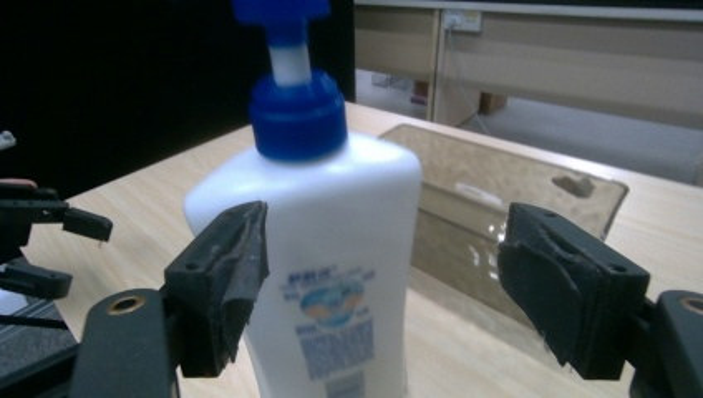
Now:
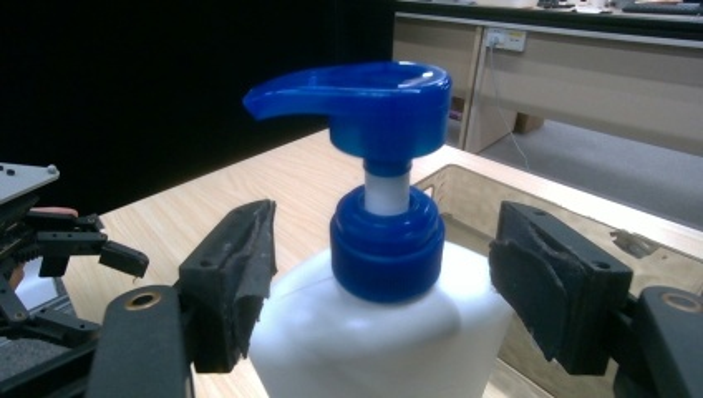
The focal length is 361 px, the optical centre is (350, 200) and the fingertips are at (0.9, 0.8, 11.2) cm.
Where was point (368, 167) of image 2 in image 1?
[270, 41]
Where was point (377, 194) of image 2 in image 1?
[282, 69]
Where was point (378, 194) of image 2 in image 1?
[283, 68]
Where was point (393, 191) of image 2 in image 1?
[295, 62]
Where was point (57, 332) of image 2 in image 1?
[29, 282]
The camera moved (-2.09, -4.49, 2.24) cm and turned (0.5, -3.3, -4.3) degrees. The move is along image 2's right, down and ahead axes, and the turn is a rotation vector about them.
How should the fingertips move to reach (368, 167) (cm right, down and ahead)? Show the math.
In image 1: (270, 41)
Lens distortion: small
Corrected for the turn = (270, 41) rotated by (-0.5, 3.3, 4.3) degrees = (304, 42)
Parallax in y = 42 - 167 = -125 px
Pixels from centre = 42 - 200 = -158 px
Depth = (focal length · move down - pixels from centre · move ahead) / parallax = (361 · (-4.49) - (-158) · 2.24) / (-125) = (-1620.89 - (-353.92)) / (-125) = -1266.97 / (-125) = 10.1 cm
Right of the camera = (x - centre x) · depth / focal length = (368 - 350) · 10.1 / 361 = 0.5 cm
Down from the camera = (y - centre y) · depth / focal length = (167 - 200) · 10.1 / 361 = -0.9 cm
Offset = (right, down, depth) - fingertips = (0.5, -0.9, 10.1) - (0.9, 0.8, 11.2) = (-0.4, -1.7, -1.1) cm
Would closing now pinch that exact spot? no
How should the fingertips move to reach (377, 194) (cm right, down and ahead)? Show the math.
In image 1: (282, 69)
Lens distortion: small
Corrected for the turn = (282, 69) rotated by (-0.5, 3.3, 4.3) degrees = (313, 70)
Parallax in y = 70 - 194 = -124 px
Pixels from centre = 70 - 200 = -130 px
Depth = (focal length · move down - pixels from centre · move ahead) / parallax = (361 · (-4.49) - (-130) · 2.24) / (-124) = (-1620.89 - (-291.2)) / (-124) = -1329.69 / (-124) = 10.7 cm
Right of the camera = (x - centre x) · depth / focal length = (377 - 350) · 10.7 / 361 = 0.8 cm
Down from the camera = (y - centre y) · depth / focal length = (194 - 200) · 10.7 / 361 = -0.2 cm
Offset = (right, down, depth) - fingertips = (0.8, -0.2, 10.7) - (0.9, 0.8, 11.2) = (-0.1, -1.0, -0.5) cm
Would closing now pinch that exact spot? maybe
